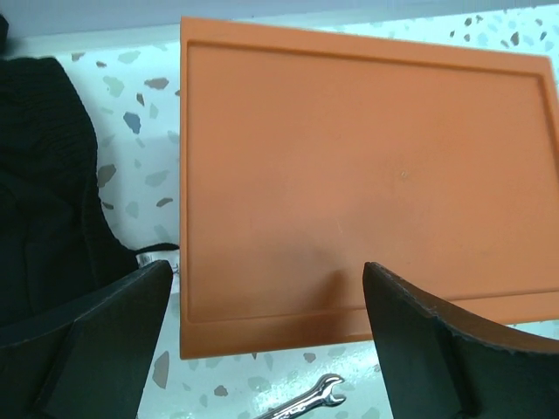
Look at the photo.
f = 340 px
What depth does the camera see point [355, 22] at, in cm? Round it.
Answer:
Close to 38cm.
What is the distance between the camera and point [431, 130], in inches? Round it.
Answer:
The camera is 7in from point [431, 130].
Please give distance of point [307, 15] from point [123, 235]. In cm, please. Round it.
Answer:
The distance is about 30cm.
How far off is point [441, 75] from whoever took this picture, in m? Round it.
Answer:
It's 0.20m away.
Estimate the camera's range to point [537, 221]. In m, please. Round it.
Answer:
0.20m, roughly.
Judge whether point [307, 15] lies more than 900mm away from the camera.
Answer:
No
